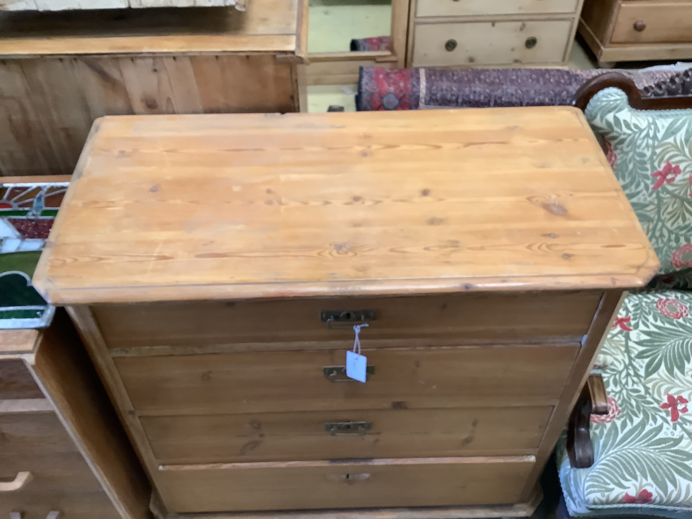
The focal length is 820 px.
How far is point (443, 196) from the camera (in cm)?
145.0
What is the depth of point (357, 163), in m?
1.52
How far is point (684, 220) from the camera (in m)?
1.76
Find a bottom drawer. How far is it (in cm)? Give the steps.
Location: (345, 484)
Endpoints: (160, 486), (525, 478)
Apparent span = sqrt((525 - 160)^2 + (486 - 478)^2) = 365 px
True span ≈ 78.4 cm
Distance = focal length * true span / apparent span = 820 * 78.4 / 365 = 176.1 cm
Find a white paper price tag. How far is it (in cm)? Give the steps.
Location: (356, 358)
Endpoints: (356, 379), (357, 324)
Apparent span = sqrt((357 - 356)^2 + (379 - 324)^2) = 55 px
True span ≈ 9.6 cm
Distance = focal length * true span / apparent span = 820 * 9.6 / 55 = 143.1 cm
